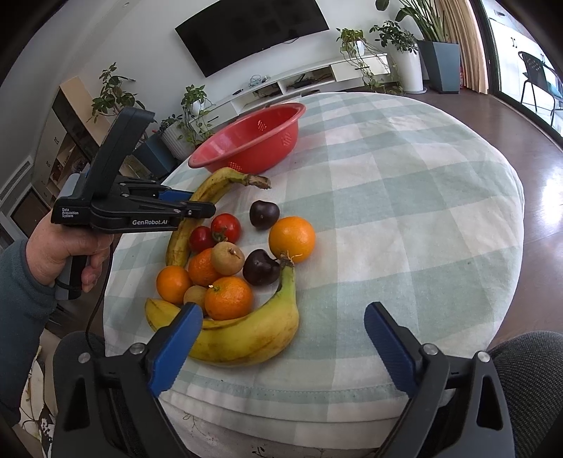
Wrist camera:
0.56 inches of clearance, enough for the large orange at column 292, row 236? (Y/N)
N
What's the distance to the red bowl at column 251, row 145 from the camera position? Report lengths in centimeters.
22.2
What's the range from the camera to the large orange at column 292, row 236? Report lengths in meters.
0.157
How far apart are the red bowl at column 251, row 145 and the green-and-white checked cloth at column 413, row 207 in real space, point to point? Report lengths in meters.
0.179
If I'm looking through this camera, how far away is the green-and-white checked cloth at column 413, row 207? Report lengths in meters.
0.159
